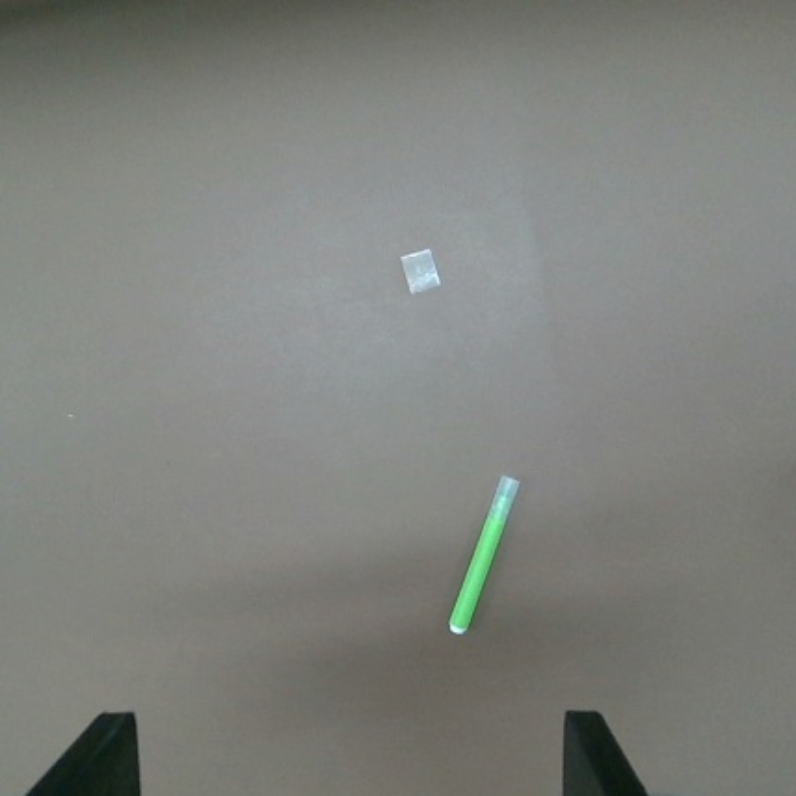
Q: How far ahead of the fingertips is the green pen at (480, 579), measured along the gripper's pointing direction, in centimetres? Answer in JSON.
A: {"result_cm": 40.3}
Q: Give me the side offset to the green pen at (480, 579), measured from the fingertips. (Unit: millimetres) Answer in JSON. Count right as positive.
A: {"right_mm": 75}
